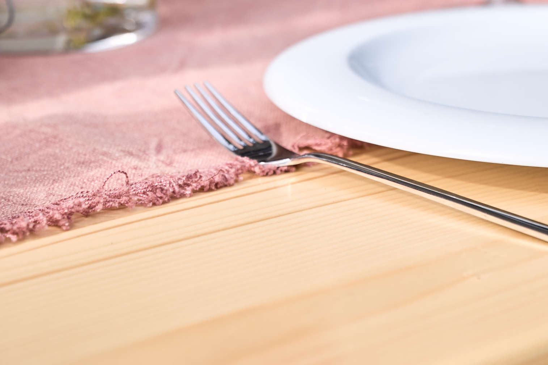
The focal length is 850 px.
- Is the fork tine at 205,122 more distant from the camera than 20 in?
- no
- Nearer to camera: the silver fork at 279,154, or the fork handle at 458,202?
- the fork handle
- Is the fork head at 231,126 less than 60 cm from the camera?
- yes
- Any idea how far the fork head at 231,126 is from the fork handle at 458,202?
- ~10 cm
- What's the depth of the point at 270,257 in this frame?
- ~26 cm
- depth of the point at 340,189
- ~29 cm
